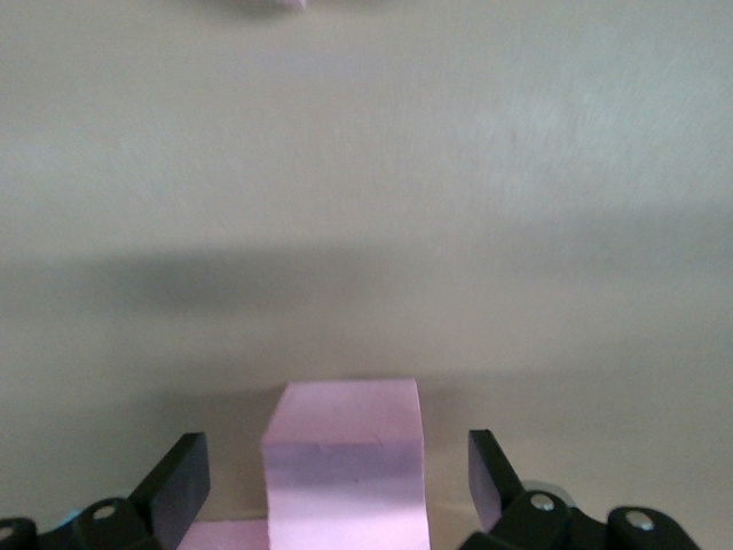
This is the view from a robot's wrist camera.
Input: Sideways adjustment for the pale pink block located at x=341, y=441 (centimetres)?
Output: Right by 0.1cm
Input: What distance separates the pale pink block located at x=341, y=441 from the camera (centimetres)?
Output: About 16.1cm
